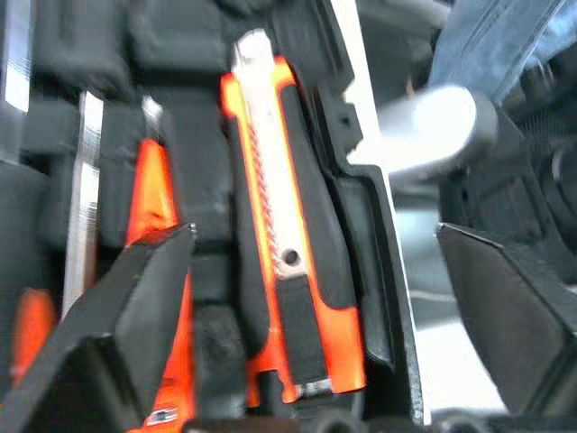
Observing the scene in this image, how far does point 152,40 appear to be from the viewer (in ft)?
0.430

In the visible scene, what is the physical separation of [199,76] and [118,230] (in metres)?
0.070

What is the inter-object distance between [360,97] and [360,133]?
0.045m

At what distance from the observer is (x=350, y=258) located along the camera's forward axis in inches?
4.75

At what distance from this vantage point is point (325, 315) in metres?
0.111

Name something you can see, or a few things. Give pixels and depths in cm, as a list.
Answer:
- orange-and-black utility knife (288, 271): 11.5 cm

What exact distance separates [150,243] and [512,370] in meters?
0.082

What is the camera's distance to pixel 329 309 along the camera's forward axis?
112 mm

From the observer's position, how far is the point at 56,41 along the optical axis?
12.3cm

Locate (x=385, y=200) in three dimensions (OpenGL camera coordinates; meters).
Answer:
(0.033, 0.006, -0.123)

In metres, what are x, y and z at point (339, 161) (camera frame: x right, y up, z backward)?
(0.018, 0.020, -0.126)

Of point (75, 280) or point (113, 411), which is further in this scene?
point (75, 280)

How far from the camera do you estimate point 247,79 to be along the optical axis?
0.139 meters

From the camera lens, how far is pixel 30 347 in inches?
3.46

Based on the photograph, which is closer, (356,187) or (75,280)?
(75,280)

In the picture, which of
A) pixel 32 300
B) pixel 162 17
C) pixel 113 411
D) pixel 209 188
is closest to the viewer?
pixel 113 411

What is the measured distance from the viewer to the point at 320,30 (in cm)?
15.4

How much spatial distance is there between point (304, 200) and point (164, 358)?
6.7 centimetres
